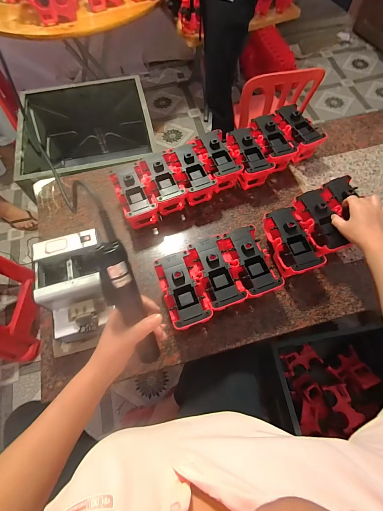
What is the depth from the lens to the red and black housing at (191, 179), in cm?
67.2
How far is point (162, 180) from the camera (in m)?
0.621
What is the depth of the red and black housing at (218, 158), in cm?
69.3
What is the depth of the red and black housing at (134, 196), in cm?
64.6
